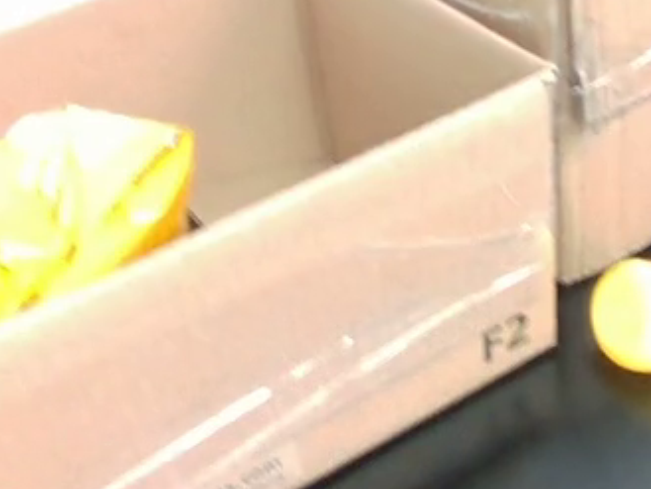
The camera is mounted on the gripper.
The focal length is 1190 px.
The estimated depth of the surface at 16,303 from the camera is 433 mm.
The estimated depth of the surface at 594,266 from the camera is 581 mm.
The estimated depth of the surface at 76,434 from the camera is 415 mm.
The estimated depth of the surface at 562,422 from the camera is 516 mm.
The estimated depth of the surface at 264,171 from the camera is 660 mm.
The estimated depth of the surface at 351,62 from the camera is 611 mm.
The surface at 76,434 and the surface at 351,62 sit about 270 mm from each other.
